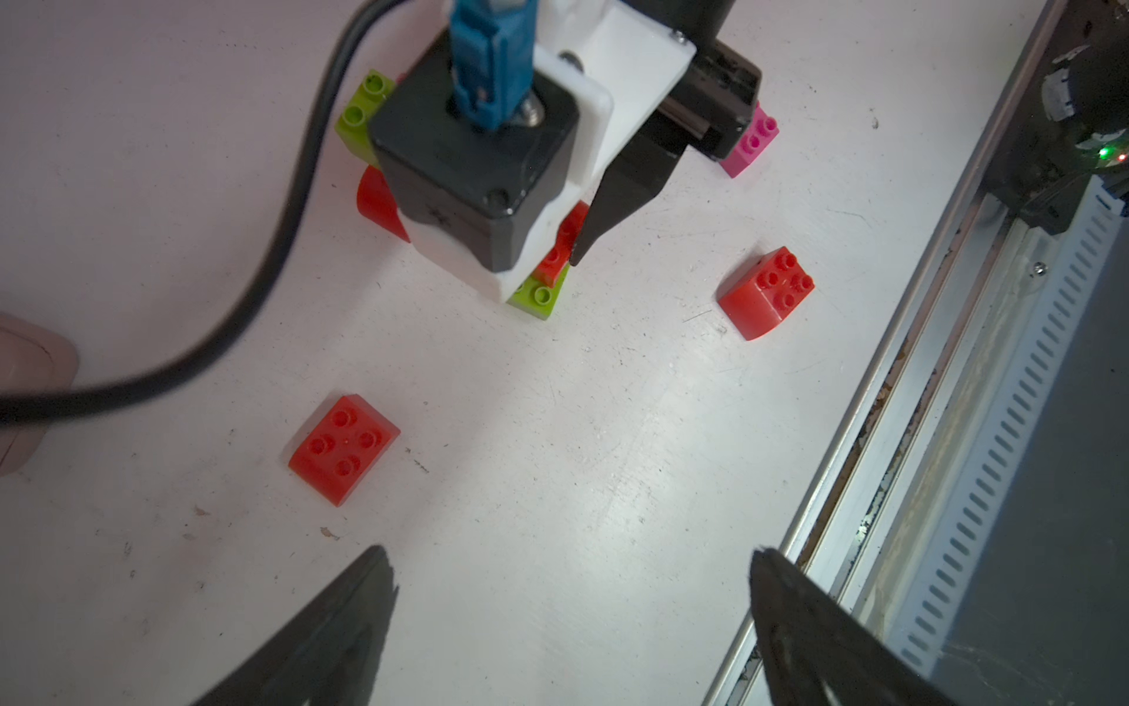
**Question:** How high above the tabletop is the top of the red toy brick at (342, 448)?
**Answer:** 0.9 inches

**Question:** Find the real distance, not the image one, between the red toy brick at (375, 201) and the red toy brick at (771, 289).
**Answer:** 9.2 inches

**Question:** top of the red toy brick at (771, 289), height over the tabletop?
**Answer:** 0.9 inches

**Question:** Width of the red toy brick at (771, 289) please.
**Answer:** 1.4 inches

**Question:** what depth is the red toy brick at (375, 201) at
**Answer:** 8.4 inches

